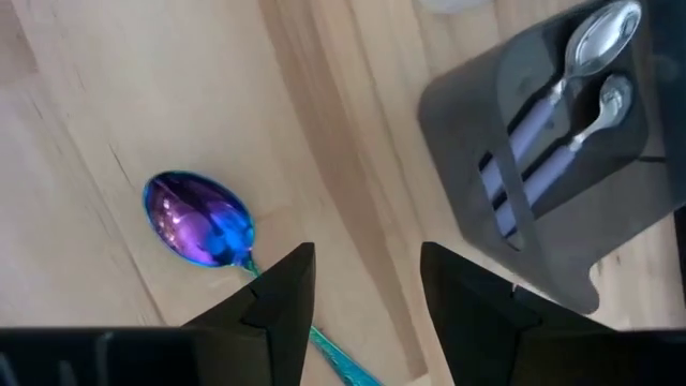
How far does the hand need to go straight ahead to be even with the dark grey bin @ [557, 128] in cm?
14.7 centimeters
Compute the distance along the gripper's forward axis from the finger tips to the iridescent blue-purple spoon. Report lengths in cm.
5.5 centimeters
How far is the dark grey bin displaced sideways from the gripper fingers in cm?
right: 14.1 centimeters
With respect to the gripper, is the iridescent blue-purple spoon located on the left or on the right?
left
